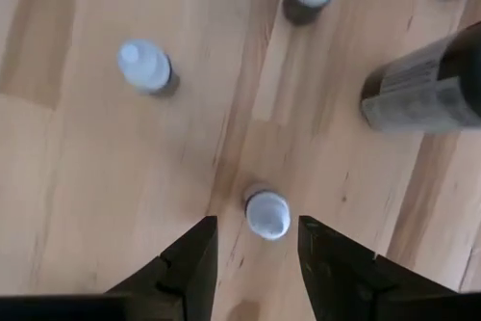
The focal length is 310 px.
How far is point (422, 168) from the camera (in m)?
0.160
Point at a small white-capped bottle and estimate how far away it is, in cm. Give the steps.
Position in the image: (143, 61)
Endpoints: (134, 86), (162, 51)
Size in pixels = √((162 − 134)² + (86 − 51)²) = 45 px
Actual size ≈ 1.7 cm
Distance = focal length × actual size / size in pixels = 310 × 1.7 / 45 = 11.7 cm
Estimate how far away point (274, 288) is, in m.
0.165
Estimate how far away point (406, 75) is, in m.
0.115
